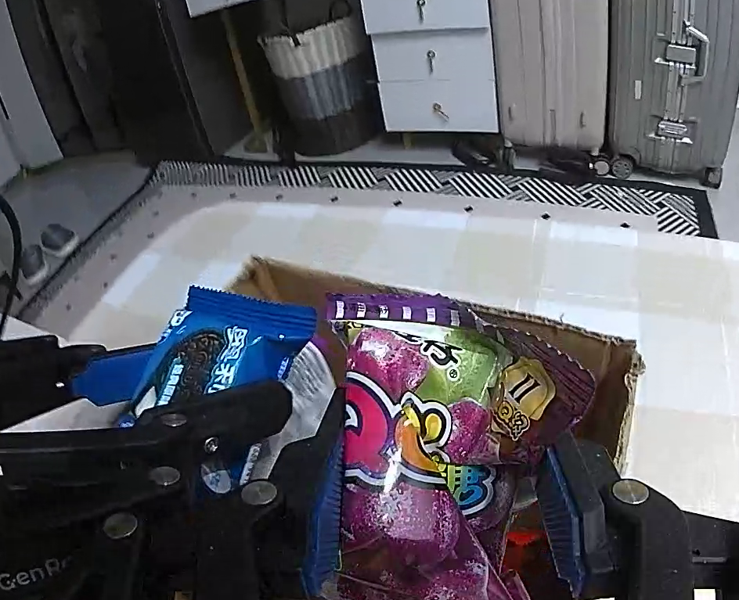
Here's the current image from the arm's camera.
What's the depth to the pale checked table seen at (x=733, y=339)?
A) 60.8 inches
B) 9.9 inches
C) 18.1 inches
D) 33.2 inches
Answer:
B
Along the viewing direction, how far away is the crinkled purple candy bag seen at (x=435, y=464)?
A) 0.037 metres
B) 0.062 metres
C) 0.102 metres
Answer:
C
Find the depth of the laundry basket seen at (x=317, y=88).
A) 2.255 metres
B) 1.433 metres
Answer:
B
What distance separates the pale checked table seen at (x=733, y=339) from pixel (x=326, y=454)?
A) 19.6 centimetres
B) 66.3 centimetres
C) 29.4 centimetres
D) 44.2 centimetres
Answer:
C
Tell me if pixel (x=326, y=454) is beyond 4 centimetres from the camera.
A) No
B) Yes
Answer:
B
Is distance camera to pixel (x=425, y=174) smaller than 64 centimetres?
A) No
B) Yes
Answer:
A
